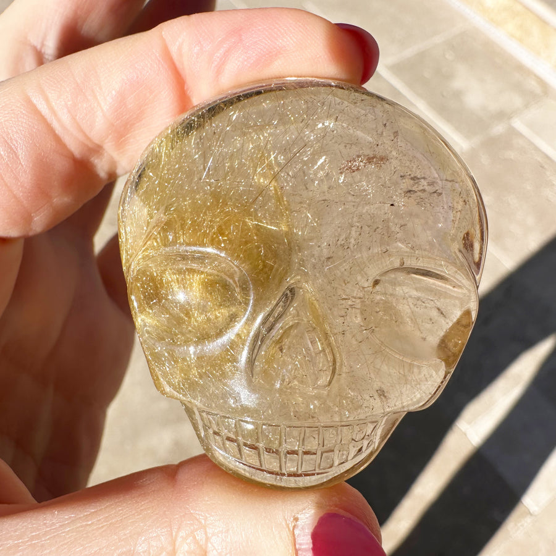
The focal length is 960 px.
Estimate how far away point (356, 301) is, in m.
0.14
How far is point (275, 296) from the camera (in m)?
0.14
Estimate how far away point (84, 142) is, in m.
0.19
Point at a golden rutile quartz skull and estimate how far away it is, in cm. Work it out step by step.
Pixel: (301, 274)
Edges: (292, 484), (311, 80)
Apparent span = √((311 - 292)² + (484 - 80)²) = 404 px
True span ≈ 6.2 cm
Depth = focal length · true span / apparent span = 960 · 6.2 / 404 = 14.7 cm
